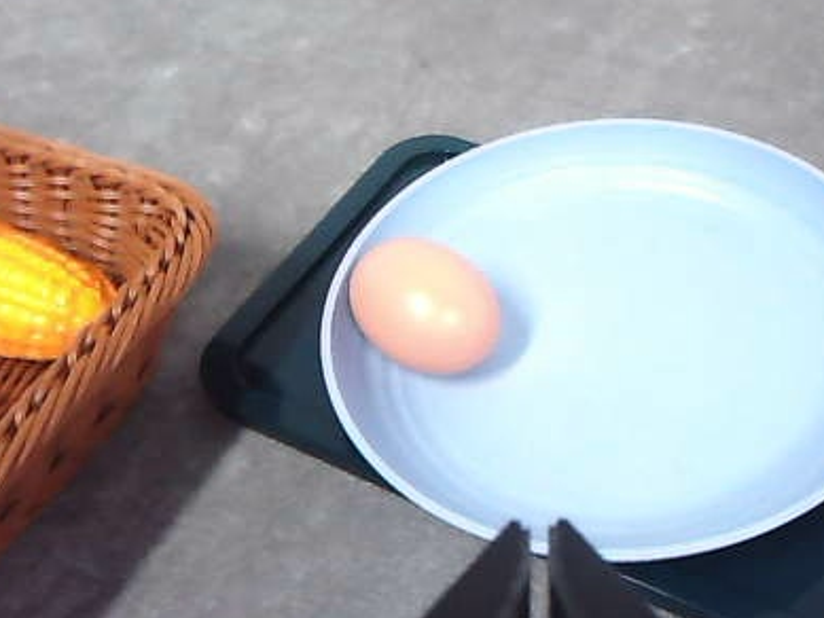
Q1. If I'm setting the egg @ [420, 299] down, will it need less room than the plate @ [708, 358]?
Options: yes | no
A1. yes

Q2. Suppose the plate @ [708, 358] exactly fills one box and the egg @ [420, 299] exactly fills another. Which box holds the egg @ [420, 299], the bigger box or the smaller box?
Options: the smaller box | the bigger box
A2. the smaller box

